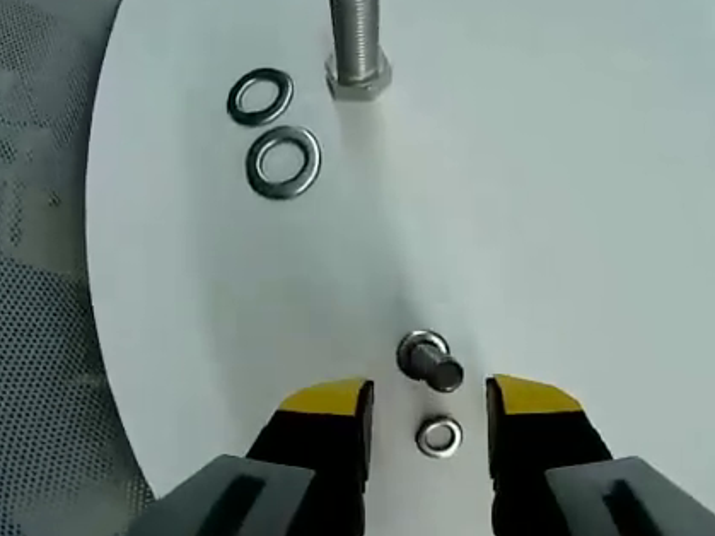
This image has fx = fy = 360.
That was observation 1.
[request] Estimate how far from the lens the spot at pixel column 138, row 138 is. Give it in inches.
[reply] Roughly 6.8 inches.
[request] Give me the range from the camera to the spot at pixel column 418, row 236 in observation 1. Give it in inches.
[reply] Approximately 6.2 inches.
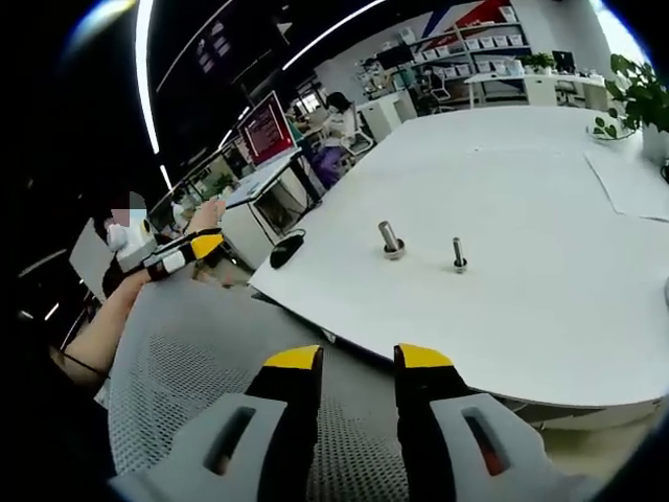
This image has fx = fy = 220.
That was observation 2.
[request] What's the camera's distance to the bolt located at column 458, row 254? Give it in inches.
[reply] It's roughly 10.9 inches from the lens.
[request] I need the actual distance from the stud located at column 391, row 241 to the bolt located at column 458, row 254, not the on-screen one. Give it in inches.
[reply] That's roughly 5.0 inches.
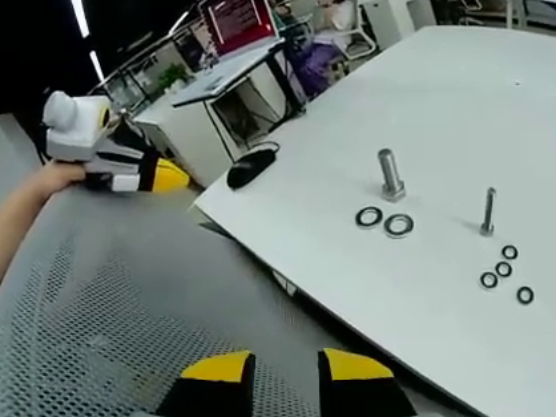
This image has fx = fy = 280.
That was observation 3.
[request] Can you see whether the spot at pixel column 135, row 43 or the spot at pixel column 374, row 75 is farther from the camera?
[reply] Farther: the spot at pixel column 135, row 43
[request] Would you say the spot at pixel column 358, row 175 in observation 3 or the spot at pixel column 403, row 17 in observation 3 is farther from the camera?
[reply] The spot at pixel column 403, row 17 in observation 3 sits farther back.
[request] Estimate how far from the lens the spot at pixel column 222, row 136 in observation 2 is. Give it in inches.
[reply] Maybe 140.9 inches.
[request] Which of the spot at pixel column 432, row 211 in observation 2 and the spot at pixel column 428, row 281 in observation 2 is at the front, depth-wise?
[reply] Looks like the spot at pixel column 428, row 281 in observation 2.
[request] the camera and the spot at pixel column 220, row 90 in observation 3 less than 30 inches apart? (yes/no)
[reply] yes
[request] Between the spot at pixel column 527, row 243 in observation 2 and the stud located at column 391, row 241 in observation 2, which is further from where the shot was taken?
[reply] The stud located at column 391, row 241 in observation 2 is the more distant one.
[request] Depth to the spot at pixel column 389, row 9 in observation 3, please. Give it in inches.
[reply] Maybe 102.8 inches.
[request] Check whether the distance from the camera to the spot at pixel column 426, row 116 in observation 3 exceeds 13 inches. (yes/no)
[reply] yes
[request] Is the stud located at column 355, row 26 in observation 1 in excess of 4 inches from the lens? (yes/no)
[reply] yes
